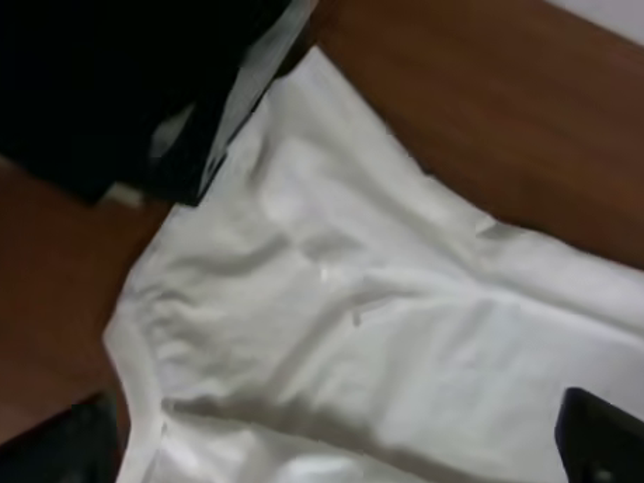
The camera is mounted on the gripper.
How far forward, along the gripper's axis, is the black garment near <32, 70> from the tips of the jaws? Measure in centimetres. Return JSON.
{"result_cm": 19.2}
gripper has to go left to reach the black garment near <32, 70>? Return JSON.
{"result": true}
